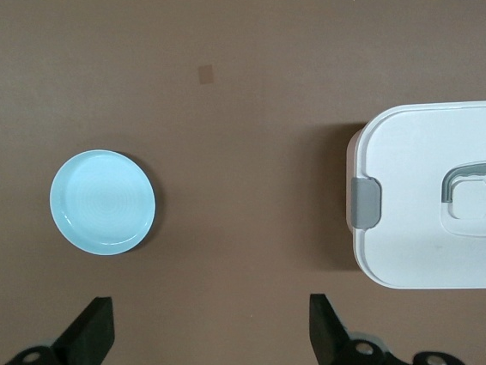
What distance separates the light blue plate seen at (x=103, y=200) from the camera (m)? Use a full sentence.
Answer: The depth of the light blue plate seen at (x=103, y=200) is 0.584 m.
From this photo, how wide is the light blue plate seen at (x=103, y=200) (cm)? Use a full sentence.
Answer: The real-world width of the light blue plate seen at (x=103, y=200) is close to 18.4 cm.
